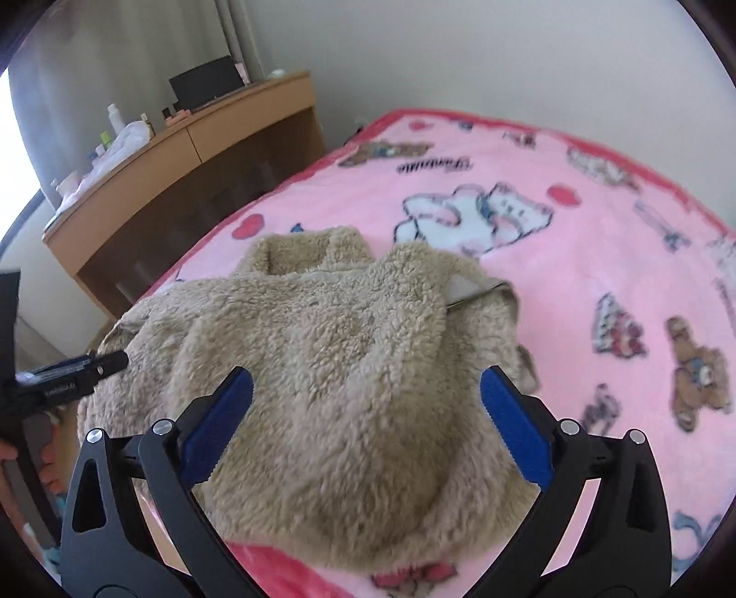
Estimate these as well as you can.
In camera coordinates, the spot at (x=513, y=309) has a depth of 0.233 m.
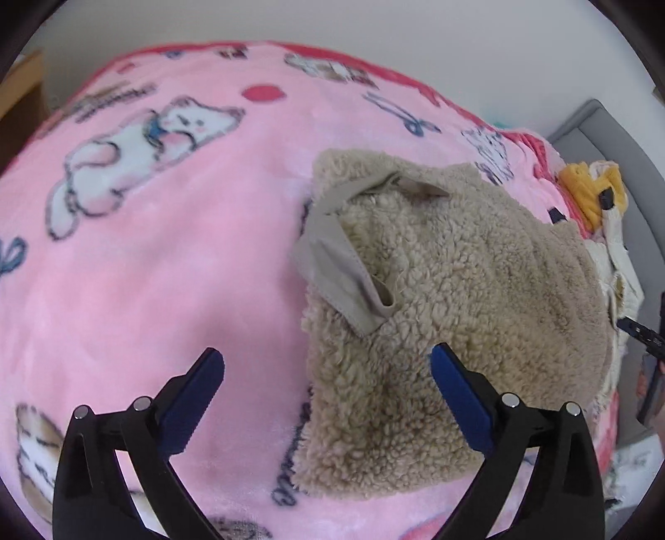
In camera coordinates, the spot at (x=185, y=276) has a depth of 0.206 m.
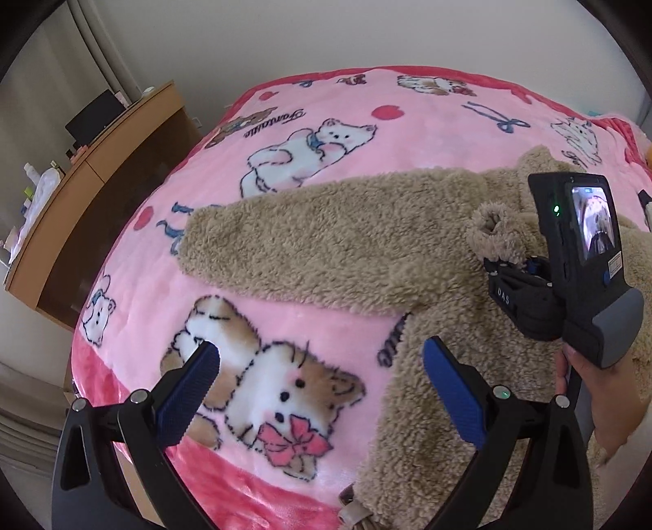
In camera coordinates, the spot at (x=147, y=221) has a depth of 0.488 m.
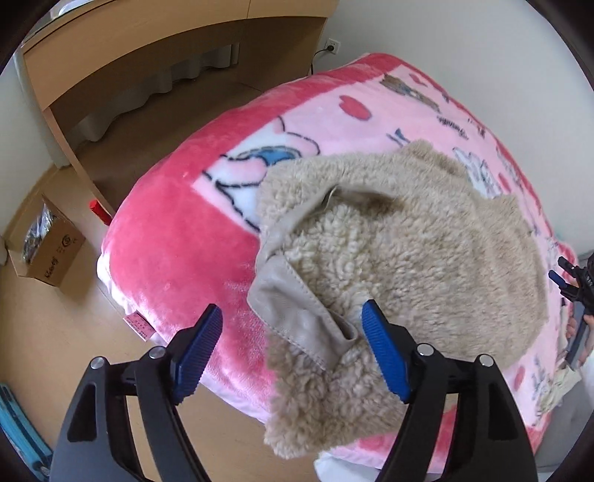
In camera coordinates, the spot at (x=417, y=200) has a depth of 0.194 m.
